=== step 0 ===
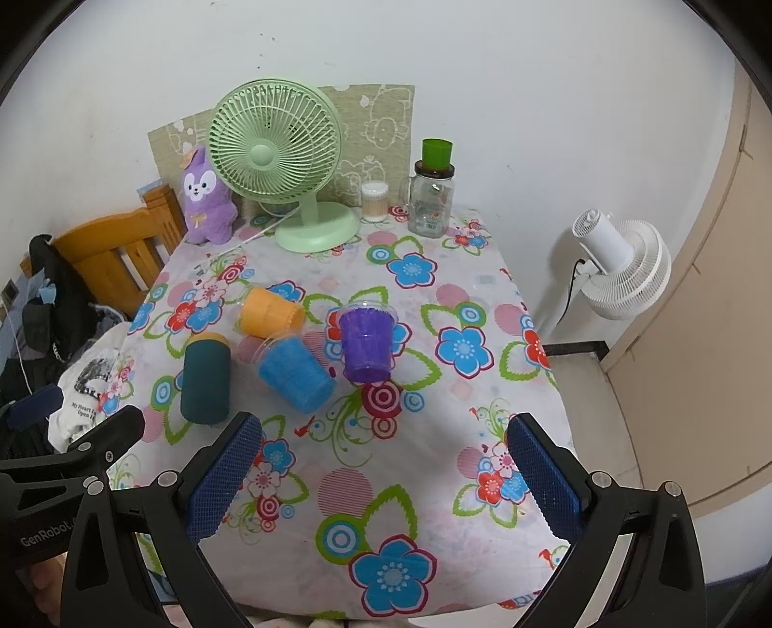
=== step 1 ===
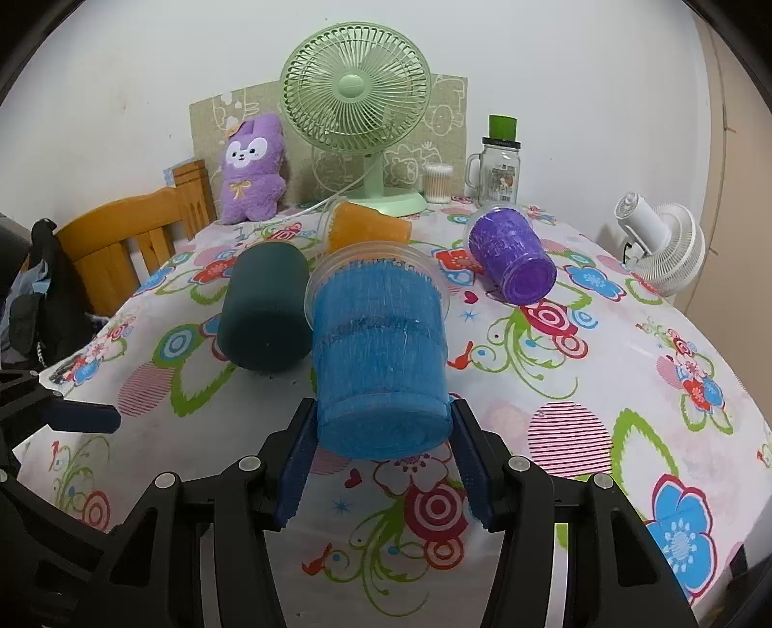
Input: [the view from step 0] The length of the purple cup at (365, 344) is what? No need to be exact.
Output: 4 inches
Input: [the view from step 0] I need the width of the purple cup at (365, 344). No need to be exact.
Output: 2 inches
